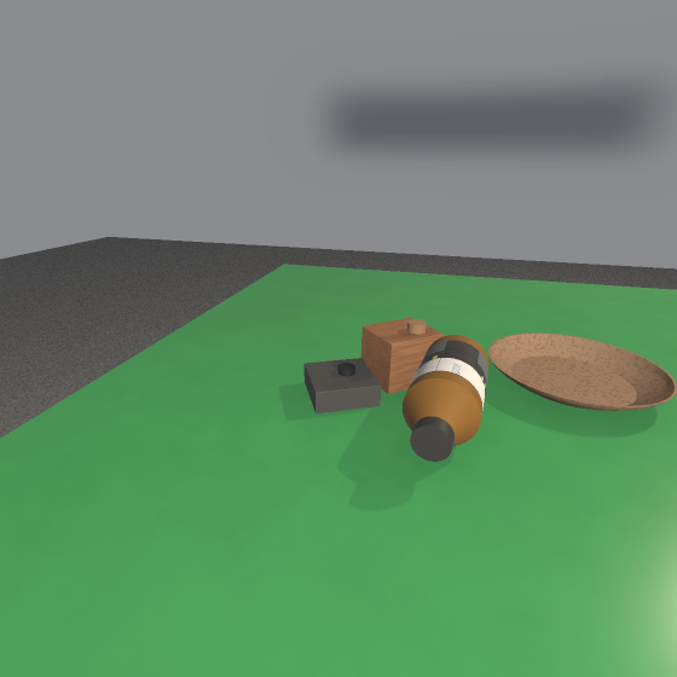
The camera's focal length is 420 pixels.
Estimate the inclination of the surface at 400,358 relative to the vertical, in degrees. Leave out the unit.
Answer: 0
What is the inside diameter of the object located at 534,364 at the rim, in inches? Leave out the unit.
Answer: 6.8
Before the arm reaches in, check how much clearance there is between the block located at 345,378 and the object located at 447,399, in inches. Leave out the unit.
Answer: 1.2
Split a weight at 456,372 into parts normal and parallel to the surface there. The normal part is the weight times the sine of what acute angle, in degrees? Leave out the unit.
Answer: 77
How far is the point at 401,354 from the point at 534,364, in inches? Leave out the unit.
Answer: 7.1
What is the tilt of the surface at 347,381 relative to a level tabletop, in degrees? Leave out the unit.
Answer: 2
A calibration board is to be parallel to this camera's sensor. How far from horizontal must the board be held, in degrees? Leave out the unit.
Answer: 68
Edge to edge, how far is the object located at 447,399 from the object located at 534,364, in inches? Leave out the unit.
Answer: 0.9
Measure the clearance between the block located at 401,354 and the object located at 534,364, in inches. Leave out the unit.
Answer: 2.2
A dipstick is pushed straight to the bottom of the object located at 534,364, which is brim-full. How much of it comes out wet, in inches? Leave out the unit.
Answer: 0.8
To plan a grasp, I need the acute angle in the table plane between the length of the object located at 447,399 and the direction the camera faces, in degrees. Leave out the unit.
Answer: 21
